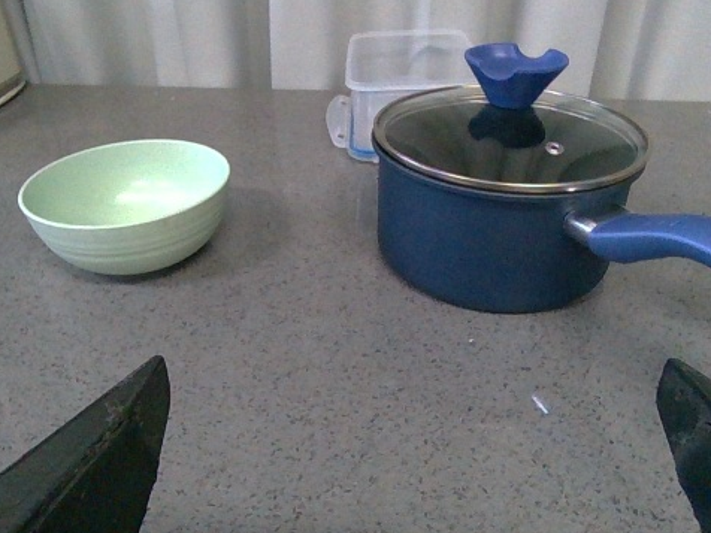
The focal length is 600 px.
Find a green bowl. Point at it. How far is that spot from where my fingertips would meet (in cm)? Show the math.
Where the fingertips would meet: at (400, 373), depth ≈ 10.0 cm
Green bowl: at (132, 206), depth ≈ 45.1 cm
Forward = object depth - fingertip depth = 45.1 - 10.0 = 35.1 cm
Right of the fingertips ≈ -17.6 cm
Down from the fingertips ≈ -4.8 cm
Distance = √(forward² + right² + down²) = √(35.1² + (-17.6)² + (-4.8)²) = 39.6 cm
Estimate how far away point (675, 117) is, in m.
0.664
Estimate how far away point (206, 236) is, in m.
0.392
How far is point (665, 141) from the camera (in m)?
0.606
